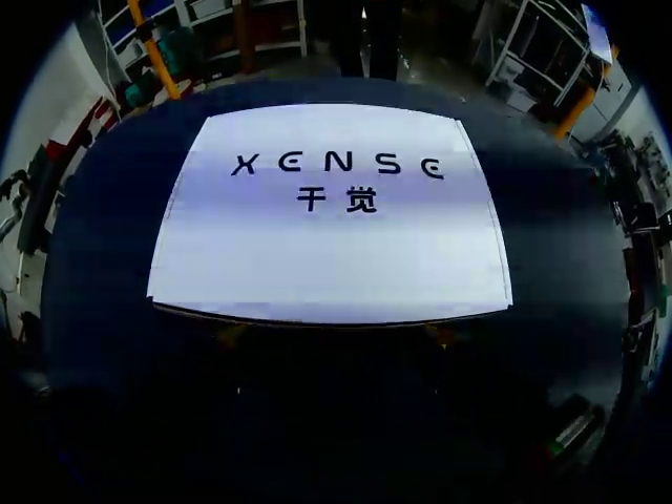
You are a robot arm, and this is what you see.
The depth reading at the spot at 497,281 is 13 cm.
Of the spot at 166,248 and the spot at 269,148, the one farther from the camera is the spot at 269,148.
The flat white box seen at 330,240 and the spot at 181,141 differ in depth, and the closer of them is the flat white box seen at 330,240.
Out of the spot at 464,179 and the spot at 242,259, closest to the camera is the spot at 242,259.
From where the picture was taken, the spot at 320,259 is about 14 cm away.
